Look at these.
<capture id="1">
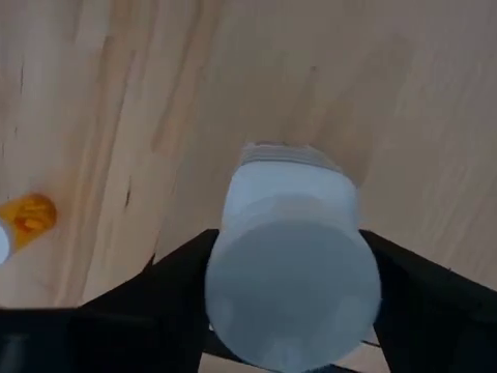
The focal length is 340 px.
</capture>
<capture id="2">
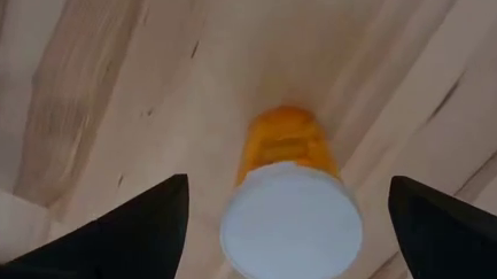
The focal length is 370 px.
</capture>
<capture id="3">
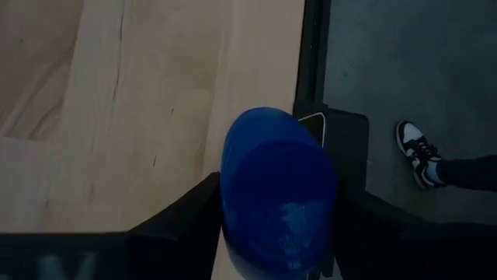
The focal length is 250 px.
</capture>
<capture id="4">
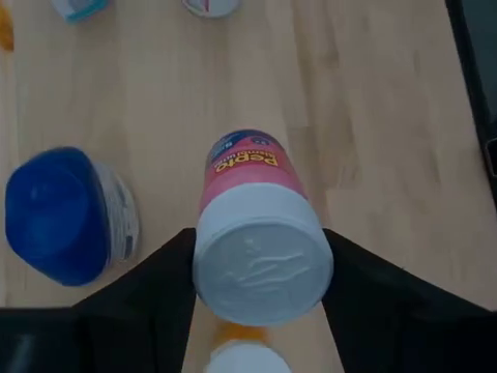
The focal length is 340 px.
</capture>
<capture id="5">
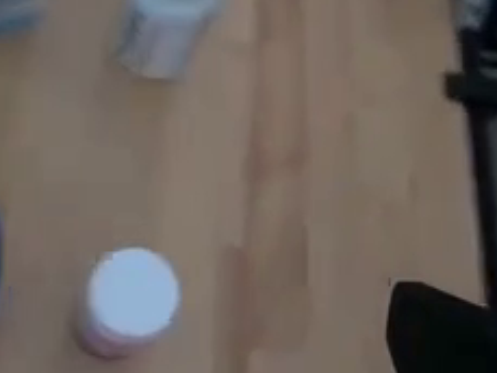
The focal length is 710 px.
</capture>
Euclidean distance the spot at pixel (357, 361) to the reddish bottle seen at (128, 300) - 30.9 cm
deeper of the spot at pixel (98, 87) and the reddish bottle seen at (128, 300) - The spot at pixel (98, 87)
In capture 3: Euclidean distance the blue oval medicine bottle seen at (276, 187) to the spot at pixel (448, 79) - 143.6 cm
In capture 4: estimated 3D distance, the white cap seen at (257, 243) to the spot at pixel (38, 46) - 25.7 cm
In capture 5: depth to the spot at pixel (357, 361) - 55.5 cm
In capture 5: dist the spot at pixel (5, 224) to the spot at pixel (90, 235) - 4.6 cm
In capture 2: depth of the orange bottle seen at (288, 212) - 10.8 cm
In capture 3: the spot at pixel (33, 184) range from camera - 15.1 cm
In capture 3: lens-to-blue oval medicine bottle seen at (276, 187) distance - 8.2 cm
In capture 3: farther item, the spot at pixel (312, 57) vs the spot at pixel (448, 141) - The spot at pixel (448, 141)
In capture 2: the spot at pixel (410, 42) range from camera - 15.1 cm
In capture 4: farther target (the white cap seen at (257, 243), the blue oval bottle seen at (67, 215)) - The blue oval bottle
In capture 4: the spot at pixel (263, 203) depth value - 8.9 cm
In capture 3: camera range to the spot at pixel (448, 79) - 115.1 cm
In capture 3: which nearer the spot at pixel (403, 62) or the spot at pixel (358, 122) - The spot at pixel (358, 122)
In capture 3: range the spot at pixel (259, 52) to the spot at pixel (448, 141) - 129.6 cm
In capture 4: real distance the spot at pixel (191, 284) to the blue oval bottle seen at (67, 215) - 8.3 cm
